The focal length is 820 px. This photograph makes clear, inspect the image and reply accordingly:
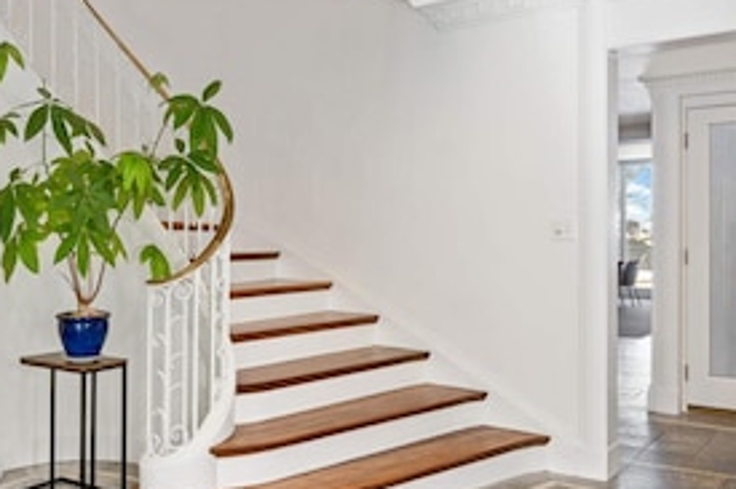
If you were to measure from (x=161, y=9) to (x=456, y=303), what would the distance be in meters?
3.09

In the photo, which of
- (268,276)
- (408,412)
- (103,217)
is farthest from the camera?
(268,276)

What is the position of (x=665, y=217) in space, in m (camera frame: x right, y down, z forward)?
(2.10, -0.20, 6.12)

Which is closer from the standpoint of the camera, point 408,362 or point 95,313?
point 95,313

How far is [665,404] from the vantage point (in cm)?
608

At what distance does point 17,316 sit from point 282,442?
165cm

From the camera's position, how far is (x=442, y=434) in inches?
175

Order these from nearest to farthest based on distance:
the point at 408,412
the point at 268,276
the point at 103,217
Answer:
the point at 103,217, the point at 408,412, the point at 268,276

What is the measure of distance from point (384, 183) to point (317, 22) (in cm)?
121

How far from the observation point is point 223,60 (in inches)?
229

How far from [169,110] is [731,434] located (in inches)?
159

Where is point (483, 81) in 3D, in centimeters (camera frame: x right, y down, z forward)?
(63, -93, 471)

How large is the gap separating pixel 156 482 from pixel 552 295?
2.30m

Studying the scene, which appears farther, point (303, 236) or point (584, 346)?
point (303, 236)

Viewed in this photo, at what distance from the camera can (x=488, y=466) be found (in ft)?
13.8

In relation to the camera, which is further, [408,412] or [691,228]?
[691,228]

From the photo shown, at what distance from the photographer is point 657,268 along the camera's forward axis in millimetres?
6166

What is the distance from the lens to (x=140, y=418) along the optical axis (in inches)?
172

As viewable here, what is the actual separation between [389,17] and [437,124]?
772 mm

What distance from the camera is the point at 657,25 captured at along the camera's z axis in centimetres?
415

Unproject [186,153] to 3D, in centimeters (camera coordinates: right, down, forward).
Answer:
(-93, -46, 404)

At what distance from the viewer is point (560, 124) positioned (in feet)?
14.6

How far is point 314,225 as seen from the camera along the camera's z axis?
17.9 feet
